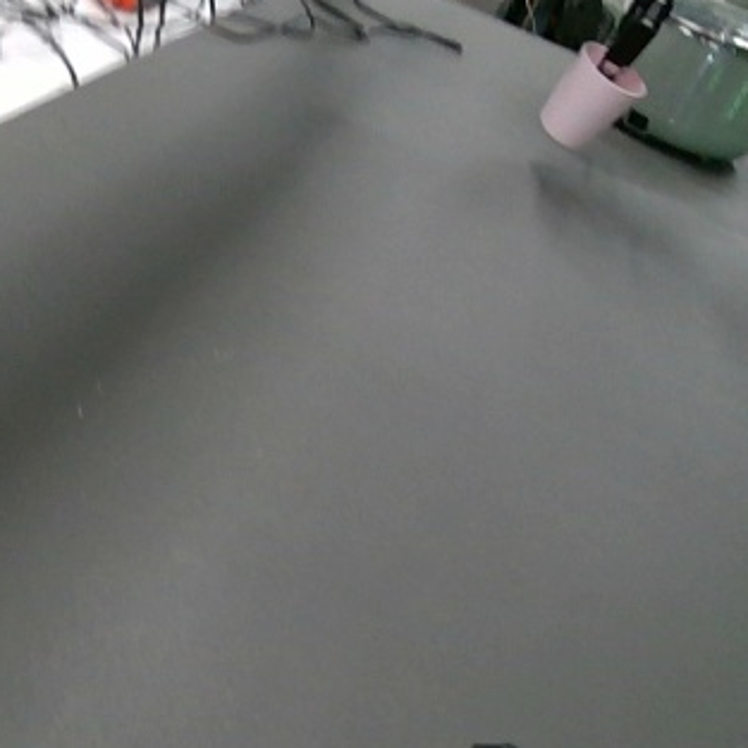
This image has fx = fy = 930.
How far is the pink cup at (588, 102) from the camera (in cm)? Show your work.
Actual size ≈ 9.1 cm
Endpoints: (559, 142), (608, 77)
Size in pixels = √((608 − 559)² + (142 − 77)²) = 81 px
Distance = focal length × actual size / size in pixels = 930 × 9.1 / 81 = 104.5 cm
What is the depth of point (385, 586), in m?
0.445
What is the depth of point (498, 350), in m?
0.654
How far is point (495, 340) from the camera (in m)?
0.665
